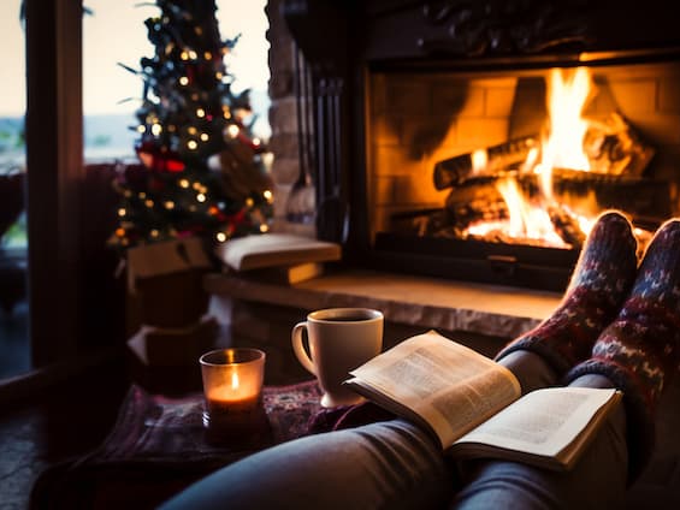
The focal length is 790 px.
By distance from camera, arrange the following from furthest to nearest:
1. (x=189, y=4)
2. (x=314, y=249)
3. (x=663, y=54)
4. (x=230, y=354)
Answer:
1. (x=189, y=4)
2. (x=314, y=249)
3. (x=663, y=54)
4. (x=230, y=354)

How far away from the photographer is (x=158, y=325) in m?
2.32

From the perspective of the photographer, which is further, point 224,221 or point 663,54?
point 224,221

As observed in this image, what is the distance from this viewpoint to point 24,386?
211cm

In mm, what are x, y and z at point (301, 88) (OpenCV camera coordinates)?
(-103, -448, 2134)

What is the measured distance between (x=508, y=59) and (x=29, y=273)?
140 cm

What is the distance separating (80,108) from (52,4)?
289mm

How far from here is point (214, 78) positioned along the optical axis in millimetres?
2416

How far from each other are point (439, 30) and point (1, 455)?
1.33 m

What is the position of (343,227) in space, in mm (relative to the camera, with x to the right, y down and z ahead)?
(9, -70, 2065)

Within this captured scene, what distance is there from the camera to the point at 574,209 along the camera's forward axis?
1798 millimetres

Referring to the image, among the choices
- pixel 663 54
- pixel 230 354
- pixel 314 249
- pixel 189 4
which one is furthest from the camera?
pixel 189 4

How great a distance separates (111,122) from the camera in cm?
245

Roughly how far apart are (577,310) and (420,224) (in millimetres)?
762

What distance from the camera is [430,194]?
2028 millimetres

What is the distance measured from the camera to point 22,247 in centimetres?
226

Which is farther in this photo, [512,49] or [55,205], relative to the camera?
[55,205]

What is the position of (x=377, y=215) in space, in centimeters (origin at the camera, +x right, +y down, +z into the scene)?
(10, -10, 206)

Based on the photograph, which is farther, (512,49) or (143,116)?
(143,116)

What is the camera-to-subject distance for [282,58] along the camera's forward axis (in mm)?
2194

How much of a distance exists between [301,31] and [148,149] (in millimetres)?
673

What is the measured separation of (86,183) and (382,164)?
35.5 inches

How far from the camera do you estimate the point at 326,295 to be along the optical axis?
185 cm
